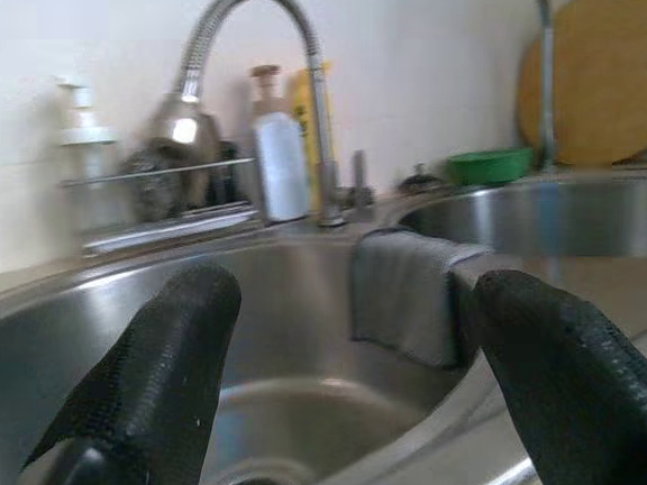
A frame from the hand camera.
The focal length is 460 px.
**What's the distance to the surface at (285, 167) from the camera position in millimetres? Just the number.**
570

**Can you tell if the surface at (326, 303) is more than 1000 mm away from the camera? Reply YES or NO.**
NO.

**Give me the range from the camera to the surface at (500, 20). Use millimetres. Just the number.**
811

**From the surface at (326, 303), how far is the surface at (315, 106) in millimetres? Just the number.**
224

**Tell me the distance from the camera to the surface at (66, 113). Use millimetres. Just the number.**
478

**Work out how far the surface at (315, 106) is from the camera's viewpoint. Use millimetres. Just the number.**
523

**Quick one: depth of the surface at (74, 131) in millimetres? Just the number.**
465

